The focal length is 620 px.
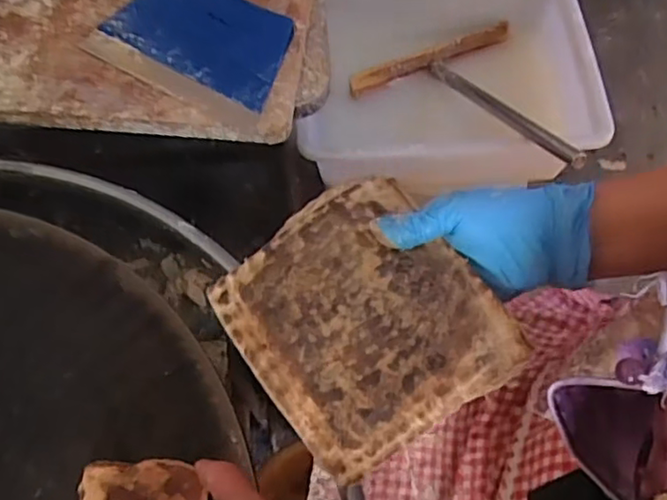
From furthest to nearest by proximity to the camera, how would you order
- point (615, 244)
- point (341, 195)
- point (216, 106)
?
1. point (216, 106)
2. point (341, 195)
3. point (615, 244)

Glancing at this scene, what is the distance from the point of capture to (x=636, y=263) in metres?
0.379

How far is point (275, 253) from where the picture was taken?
402mm

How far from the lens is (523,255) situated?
37.8 centimetres

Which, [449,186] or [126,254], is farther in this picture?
[126,254]

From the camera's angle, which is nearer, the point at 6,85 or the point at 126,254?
the point at 6,85

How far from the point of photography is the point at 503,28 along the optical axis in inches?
34.85

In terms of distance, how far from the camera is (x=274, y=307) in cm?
38.4

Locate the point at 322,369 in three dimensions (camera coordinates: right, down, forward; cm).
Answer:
(-0.6, 7.1, 36.3)

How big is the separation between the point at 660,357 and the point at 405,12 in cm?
74.1

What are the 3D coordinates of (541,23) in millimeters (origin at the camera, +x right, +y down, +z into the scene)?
(285, -310, 881)

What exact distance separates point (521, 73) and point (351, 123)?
264 millimetres

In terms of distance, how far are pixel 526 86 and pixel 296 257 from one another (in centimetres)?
57.7

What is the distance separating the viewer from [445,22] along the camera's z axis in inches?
34.79

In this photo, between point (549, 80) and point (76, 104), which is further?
point (549, 80)

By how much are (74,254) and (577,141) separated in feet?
1.788

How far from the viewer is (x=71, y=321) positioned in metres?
0.458

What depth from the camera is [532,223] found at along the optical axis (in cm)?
37.3

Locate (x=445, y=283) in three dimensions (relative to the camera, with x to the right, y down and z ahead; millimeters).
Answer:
(69, 21, 384)

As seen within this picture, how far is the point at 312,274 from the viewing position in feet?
1.281

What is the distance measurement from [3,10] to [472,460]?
61.9cm

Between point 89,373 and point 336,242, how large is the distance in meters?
0.202

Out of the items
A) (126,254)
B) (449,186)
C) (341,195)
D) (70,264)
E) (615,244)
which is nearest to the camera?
(615,244)
